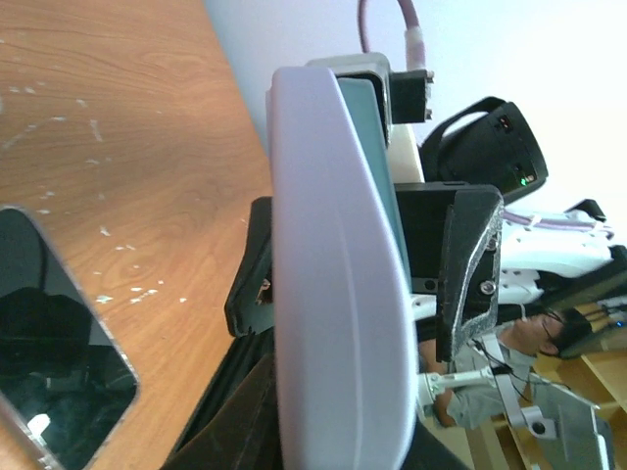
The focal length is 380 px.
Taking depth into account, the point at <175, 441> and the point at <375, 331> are 0.31 m apart.
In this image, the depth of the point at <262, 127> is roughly 0.76 m.
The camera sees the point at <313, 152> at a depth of 0.07 m.
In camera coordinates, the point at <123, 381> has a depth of 0.26 m.
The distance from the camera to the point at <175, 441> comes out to 0.30 m.
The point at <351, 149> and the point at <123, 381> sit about 0.26 m from each other.
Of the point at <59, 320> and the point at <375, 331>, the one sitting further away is the point at <59, 320>.
